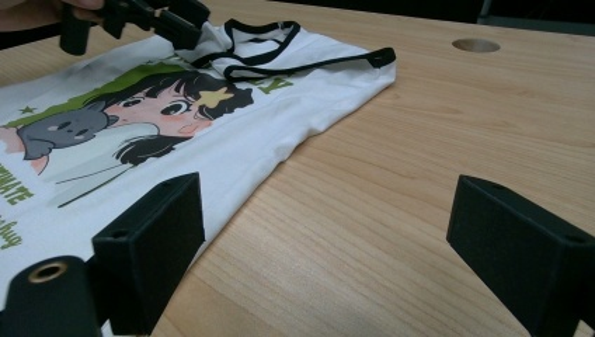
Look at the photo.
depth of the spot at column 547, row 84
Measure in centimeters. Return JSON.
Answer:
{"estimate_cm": 26.5}
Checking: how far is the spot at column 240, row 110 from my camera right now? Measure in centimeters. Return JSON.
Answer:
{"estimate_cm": 25.6}
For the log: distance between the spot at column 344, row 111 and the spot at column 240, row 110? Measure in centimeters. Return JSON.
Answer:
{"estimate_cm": 8.6}
